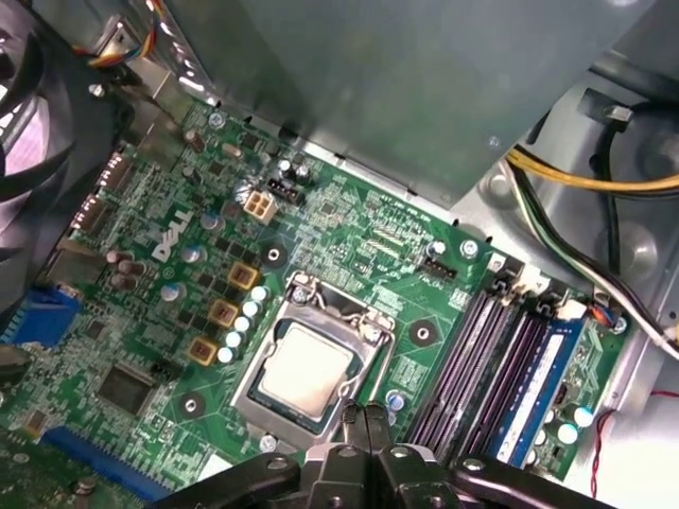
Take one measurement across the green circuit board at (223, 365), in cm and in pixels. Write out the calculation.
Real size ≈ 16.0 cm
Endpoints: (165, 485), (323, 162)
Size in pixels = √((323 - 165)² + (485 - 162)²) = 360 px
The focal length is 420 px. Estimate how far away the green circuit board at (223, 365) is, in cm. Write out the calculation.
Distance from the camera = focal length × real size / size in pixels = 420 × 16.0 / 360 = 18.7 cm
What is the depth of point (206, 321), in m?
0.189
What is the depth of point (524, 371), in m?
0.174
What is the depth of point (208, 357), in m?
0.181
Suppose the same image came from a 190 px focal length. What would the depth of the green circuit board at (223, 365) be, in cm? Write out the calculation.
Distance from the camera = focal length × real size / size in pixels = 190 × 16.0 / 360 = 8.4 cm
